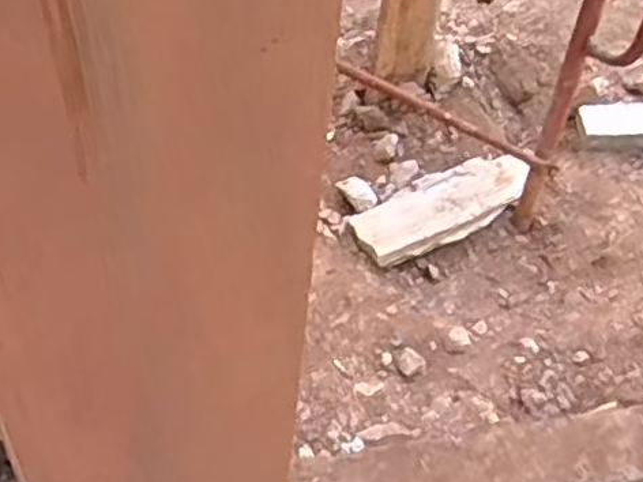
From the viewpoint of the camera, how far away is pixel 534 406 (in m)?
1.70

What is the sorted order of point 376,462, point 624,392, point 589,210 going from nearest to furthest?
point 376,462, point 624,392, point 589,210

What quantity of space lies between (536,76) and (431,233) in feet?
1.84

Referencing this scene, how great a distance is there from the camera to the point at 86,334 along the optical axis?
0.77m

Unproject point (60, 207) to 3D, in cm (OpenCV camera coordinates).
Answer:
(-19.8, -2.6, 63.9)

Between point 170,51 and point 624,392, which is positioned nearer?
point 170,51

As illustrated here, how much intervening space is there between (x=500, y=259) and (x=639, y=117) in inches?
20.18

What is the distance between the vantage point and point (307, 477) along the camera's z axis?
1554mm

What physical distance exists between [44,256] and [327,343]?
1131 mm

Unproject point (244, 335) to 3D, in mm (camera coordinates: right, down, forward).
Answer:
(-74, 90, 829)

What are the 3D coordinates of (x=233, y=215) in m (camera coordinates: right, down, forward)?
(-0.072, -0.022, 0.691)

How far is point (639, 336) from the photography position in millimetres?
1790

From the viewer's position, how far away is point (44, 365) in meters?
0.79

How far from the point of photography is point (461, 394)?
171.8 cm

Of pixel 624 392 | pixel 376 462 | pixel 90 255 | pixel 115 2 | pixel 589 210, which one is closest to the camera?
pixel 115 2

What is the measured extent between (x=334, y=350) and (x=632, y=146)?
917 mm

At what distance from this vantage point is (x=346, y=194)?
195.9 centimetres

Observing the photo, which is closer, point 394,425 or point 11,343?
point 11,343

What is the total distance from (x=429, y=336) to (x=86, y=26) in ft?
4.57

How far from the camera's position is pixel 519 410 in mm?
1690

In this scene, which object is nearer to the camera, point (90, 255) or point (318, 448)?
point (90, 255)

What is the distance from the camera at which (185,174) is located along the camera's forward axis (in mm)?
641

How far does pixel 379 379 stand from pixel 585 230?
606mm
